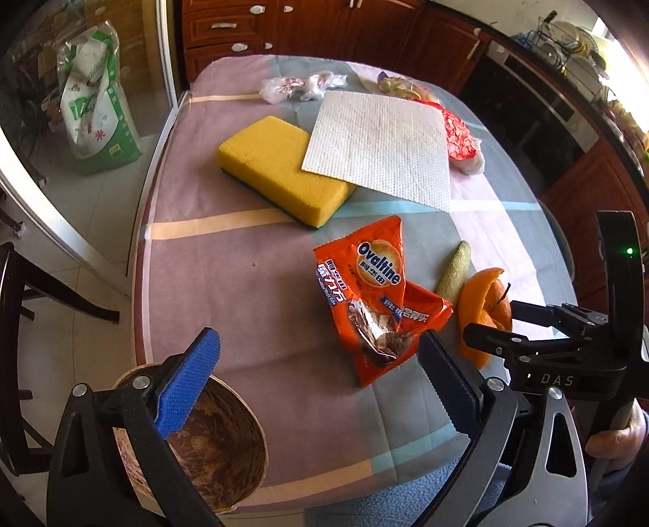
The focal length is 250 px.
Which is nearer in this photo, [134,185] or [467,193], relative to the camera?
[467,193]

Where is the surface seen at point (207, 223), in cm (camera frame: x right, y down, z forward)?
(-8.8, -3.2, 18.5)

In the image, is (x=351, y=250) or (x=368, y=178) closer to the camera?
(x=351, y=250)

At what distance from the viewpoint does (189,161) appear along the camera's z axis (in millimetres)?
207

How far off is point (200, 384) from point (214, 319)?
7.9 centimetres

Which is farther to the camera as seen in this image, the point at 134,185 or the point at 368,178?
the point at 134,185

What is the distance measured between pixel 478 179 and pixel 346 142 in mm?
224

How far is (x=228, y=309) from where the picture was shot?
0.162 meters

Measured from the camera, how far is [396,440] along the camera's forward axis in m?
0.141

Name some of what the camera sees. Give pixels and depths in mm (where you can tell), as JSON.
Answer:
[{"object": "crumpled clear wrapper", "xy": [300, 86]}, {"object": "orange snack wrapper", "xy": [377, 300], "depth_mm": 158}, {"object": "white paper towel", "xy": [385, 146], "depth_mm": 207}, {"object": "red plastic bag", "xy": [458, 136], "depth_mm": 225}, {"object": "table", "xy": [243, 292], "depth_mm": 169}, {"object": "brown bowl", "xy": [219, 450], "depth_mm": 117}]

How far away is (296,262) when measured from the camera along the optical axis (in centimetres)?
18.6

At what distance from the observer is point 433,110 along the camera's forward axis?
21.6 centimetres

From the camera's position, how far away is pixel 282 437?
132mm

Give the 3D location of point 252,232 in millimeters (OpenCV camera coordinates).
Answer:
(-51, -24, 189)

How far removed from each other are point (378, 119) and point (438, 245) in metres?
0.138

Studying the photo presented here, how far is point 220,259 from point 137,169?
0.959 meters

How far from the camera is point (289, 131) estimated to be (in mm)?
206

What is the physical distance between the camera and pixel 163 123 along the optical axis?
2.747 feet
